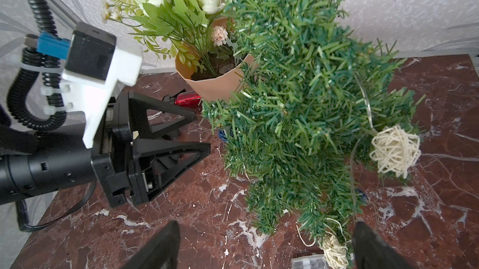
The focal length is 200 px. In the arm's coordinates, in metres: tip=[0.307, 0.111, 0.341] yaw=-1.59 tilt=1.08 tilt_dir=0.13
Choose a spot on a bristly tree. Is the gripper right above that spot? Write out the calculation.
Bristly tree: pixel (295, 121)
Spot straight below the gripper: (313, 251)
Gap right in the image ≈ 0.017 m (measured parallel to the ground, though from here the point appears left of the landing spot)
Gap up in the image ≈ 0.071 m
Image right, in the arm's axes = (cos(yaw), sin(yaw)) = (cos(-1.59), sin(-1.59)) = (-0.019, -1.000)
Image up, in the arm's axes = (-sin(yaw), cos(yaw)) = (1.000, -0.019)
Move = gap right · image right + gap up · image up = 0.017 · (-0.019, -1.000) + 0.071 · (1.000, -0.019) = (0.071, -0.018) m
Target = tip + move = (0.307, 0.111) + (0.071, -0.018) = (0.378, 0.093) m
Length of the move = √(0.071² + (-0.018)²) = 0.073 m
Lined up (within 0.02 m)? 0.073 ≥ 0.02, so no
